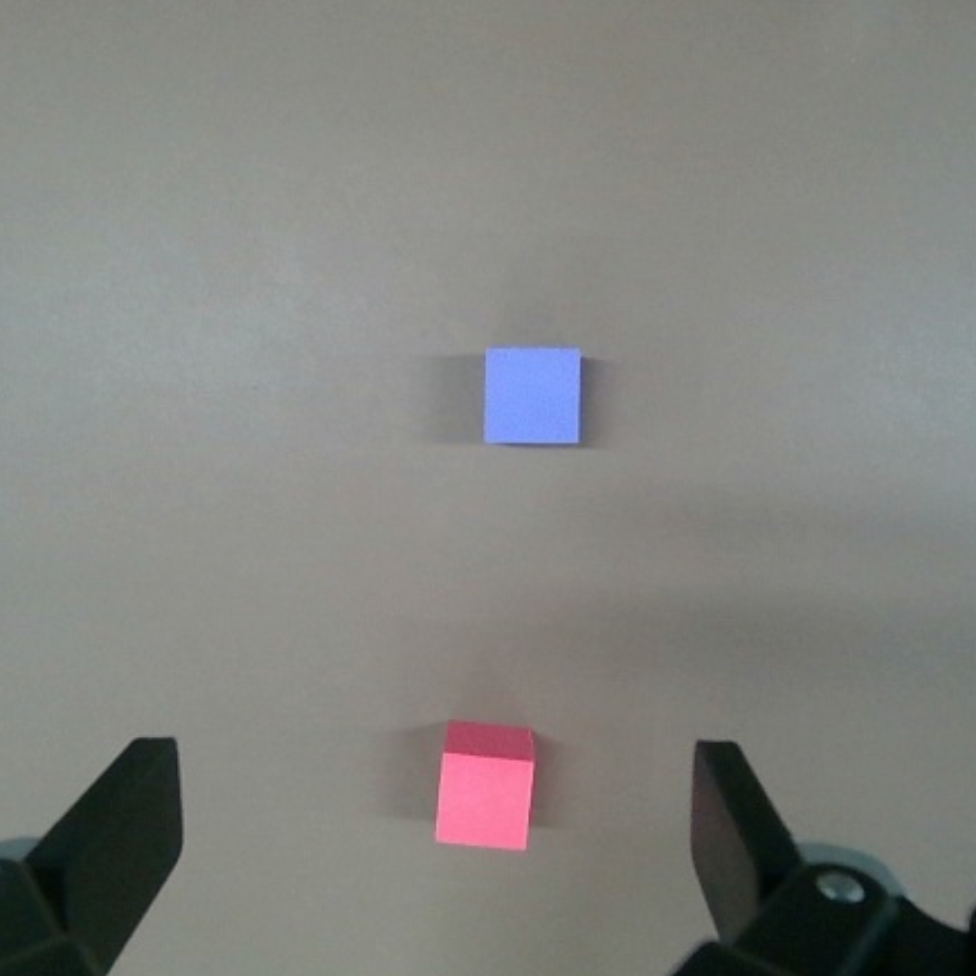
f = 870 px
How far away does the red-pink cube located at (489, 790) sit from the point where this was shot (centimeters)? Maybe 57.0 cm.
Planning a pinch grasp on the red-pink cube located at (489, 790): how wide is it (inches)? About 2.4 in.
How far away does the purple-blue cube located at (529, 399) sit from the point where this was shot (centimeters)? I'd estimate 55.5 cm.
